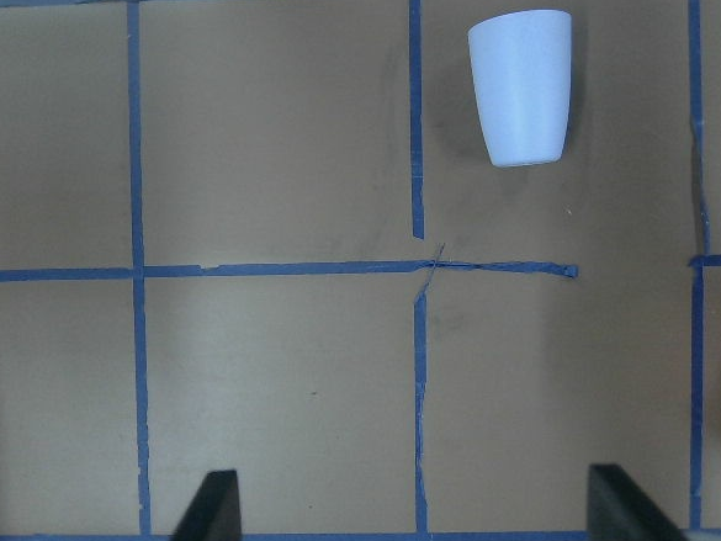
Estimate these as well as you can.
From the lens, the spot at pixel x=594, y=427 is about 49 centimetres away.
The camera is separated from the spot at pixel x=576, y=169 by 48 centimetres.
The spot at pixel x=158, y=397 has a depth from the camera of 50 centimetres.
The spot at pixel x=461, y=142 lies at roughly 48 centimetres from the camera.
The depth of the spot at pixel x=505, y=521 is 49 centimetres.
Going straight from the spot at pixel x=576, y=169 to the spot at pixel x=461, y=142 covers 10 centimetres.
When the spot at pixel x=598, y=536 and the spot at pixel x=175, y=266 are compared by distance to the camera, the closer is the spot at pixel x=598, y=536.
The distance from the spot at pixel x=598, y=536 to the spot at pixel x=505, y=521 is 39 centimetres.
